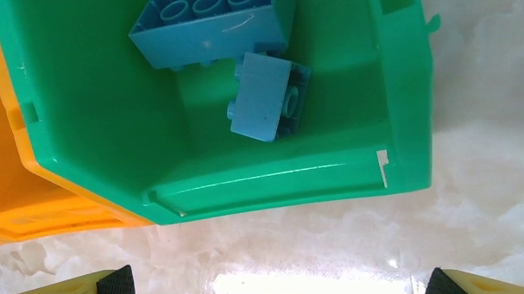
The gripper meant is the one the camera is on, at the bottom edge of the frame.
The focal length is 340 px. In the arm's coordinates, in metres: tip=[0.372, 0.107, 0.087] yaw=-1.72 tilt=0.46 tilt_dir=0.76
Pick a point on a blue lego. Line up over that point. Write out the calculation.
Blue lego: at (265, 109)
Where the gripper would land: (335, 206)
Error right in the picture ≈ -0.020 m
Error up in the picture ≈ 0.048 m
Picture right, in the arm's axes = (cos(yaw), sin(yaw)) = (cos(-1.72), sin(-1.72)) = (-0.149, -0.989)
Picture up, in the arm's axes = (-sin(yaw), cos(yaw)) = (0.989, -0.149)
Move = error right × picture right + error up × picture up = -0.020 × (-0.149, -0.989) + 0.048 × (0.989, -0.149) = (0.050, 0.013) m
Target = tip + move = (0.372, 0.107) + (0.050, 0.013) = (0.422, 0.120) m
Distance to move = √(0.050² + 0.013²) = 0.052 m
Lined up before moving (within 0.02 m)? 0.052 ≥ 0.02, so no
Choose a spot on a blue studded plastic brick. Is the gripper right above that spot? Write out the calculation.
Blue studded plastic brick: at (230, 15)
Where the gripper would land: (335, 206)
Error right in the picture ≈ -0.031 m
Error up in the picture ≈ 0.081 m
Picture right, in the arm's axes = (cos(yaw), sin(yaw)) = (cos(-1.72), sin(-1.72)) = (-0.149, -0.989)
Picture up, in the arm's axes = (-sin(yaw), cos(yaw)) = (0.989, -0.149)
Move = error right × picture right + error up × picture up = -0.031 × (-0.149, -0.989) + 0.081 × (0.989, -0.149) = (0.085, 0.019) m
Target = tip + move = (0.372, 0.107) + (0.085, 0.019) = (0.457, 0.126) m
Distance to move = √(0.085² + 0.019²) = 0.087 m
Lined up (within 0.02 m)? 0.087 ≥ 0.02, so no
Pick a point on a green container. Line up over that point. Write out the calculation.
Green container: at (139, 134)
Where the gripper would land: (335, 206)
Error right in the picture ≈ -0.075 m
Error up in the picture ≈ 0.037 m
Picture right, in the arm's axes = (cos(yaw), sin(yaw)) = (cos(-1.72), sin(-1.72)) = (-0.149, -0.989)
Picture up, in the arm's axes = (-sin(yaw), cos(yaw)) = (0.989, -0.149)
Move = error right × picture right + error up × picture up = -0.075 × (-0.149, -0.989) + 0.037 × (0.989, -0.149) = (0.048, 0.069) m
Target = tip + move = (0.372, 0.107) + (0.048, 0.069) = (0.420, 0.176) m
Distance to move = √(0.048² + 0.069²) = 0.084 m
Lined up before moving (within 0.02 m)? 0.084 ≥ 0.02, so no
